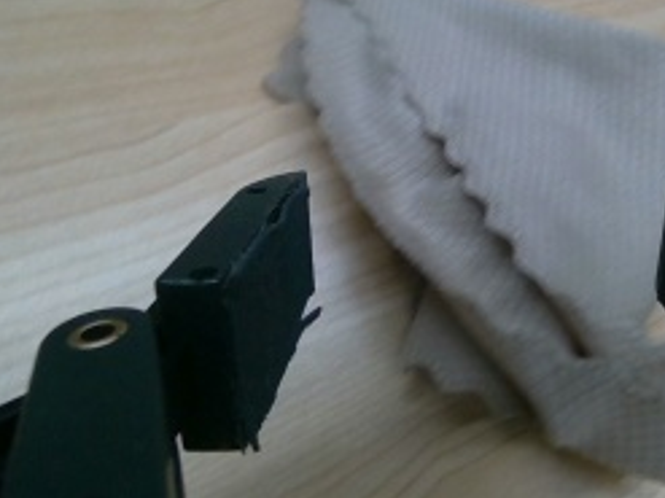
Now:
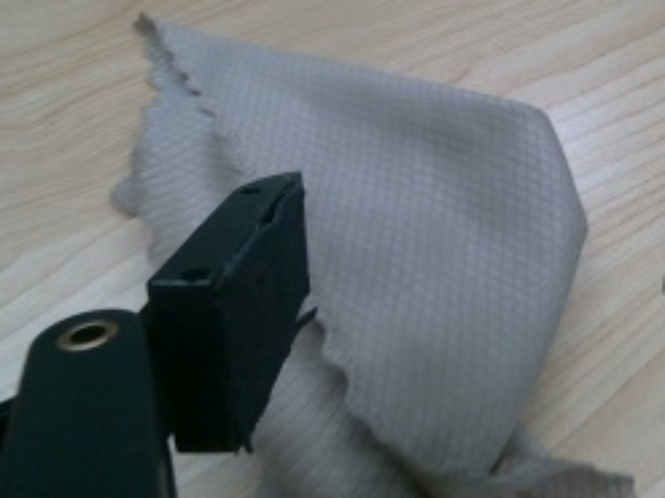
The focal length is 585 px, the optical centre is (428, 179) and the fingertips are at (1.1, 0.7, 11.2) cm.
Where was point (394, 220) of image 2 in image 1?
[539, 128]
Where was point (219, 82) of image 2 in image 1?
out of view
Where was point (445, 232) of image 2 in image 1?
[587, 145]
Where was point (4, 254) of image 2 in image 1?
[166, 117]
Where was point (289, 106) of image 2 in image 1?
[434, 23]
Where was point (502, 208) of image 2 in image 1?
[639, 131]
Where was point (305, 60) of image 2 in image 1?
out of view
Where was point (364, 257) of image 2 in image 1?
[517, 154]
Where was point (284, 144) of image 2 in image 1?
[430, 54]
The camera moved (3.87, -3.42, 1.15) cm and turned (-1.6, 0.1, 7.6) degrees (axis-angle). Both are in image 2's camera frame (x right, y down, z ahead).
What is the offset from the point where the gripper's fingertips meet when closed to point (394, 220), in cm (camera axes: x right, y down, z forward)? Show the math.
Same point in image 1: (539, 128)
Lens distortion: small
Without the rotation = (539, 128) rotated by (1.6, -0.1, -7.6) degrees = (529, 97)
Disparity in x = 529 − 394 = 135 px
Pixels from centre = 529 − 428 = 101 px
Depth = (focal length × move right − pixels from centre × move ahead) ÷ disparity = (585 × 3.87 − 101 × 1.15) ÷ 135 = (2263.95 − 116.15) ÷ 135 = 2147.8 ÷ 135 = 15.9 cm
Right of the camera = (x − centre x) × depth ÷ focal length = (394 − 428) × 15.9 ÷ 585 = -0.9 cm
Down from the camera = (y − centre y) × depth ÷ focal length = (220 − 179) × 15.9 ÷ 585 = 1.1 cm
Offset = (right, down, depth) − fingertips = (-0.9, 1.1, 15.9) − (1.1, 0.7, 11.2) = (-2.0, 0.4, 4.7) cm
Is that point where the fingertips would close? no
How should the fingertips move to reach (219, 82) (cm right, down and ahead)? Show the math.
Same point in image 1: out of view, so can't triangulate
Depth ≈ 19.2 cm
Right of the camera = (x − centre x) × depth ÷ focal length = (219 − 428) × 19.2 ÷ 585 = -6.9 cm
Down from the camera = (y − centre y) × depth ÷ focal length = (82 − 179) × 19.2 ÷ 585 = -3.2 cm
Offset = (right, down, depth) − fingertips = (-6.9, -3.2, 19.2) − (1.1, 0.7, 11.2) = (-8.0, -3.9, 8.0) cm
Is that point where the fingertips would close? no
